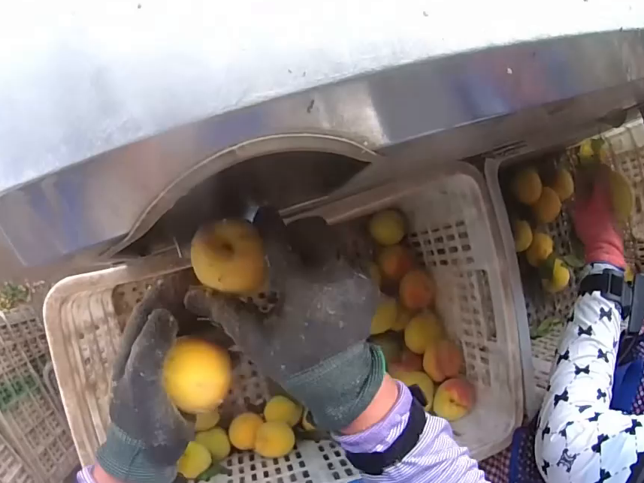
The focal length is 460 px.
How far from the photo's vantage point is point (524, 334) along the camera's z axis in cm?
54.4

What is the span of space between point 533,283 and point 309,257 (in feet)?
2.314

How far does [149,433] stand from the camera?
28.3cm

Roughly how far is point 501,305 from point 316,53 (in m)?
0.451

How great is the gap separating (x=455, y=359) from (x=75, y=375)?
52.3cm

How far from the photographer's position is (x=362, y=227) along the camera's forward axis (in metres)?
0.780

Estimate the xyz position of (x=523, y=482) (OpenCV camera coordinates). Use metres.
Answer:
(0.299, 0.304, 0.519)

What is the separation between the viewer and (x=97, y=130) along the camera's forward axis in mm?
170

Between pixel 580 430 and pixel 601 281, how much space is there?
174 millimetres

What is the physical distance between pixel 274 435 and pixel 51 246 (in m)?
0.545

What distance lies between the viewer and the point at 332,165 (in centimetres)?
39.8

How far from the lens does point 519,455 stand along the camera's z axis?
529 millimetres

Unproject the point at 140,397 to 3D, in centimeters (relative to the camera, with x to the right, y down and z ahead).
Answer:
(-11.9, 10.8, 28.2)

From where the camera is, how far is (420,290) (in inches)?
27.81

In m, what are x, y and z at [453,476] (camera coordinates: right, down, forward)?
(0.117, 0.176, 0.321)

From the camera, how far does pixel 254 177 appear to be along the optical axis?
1.205 feet

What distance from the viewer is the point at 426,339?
2.274ft
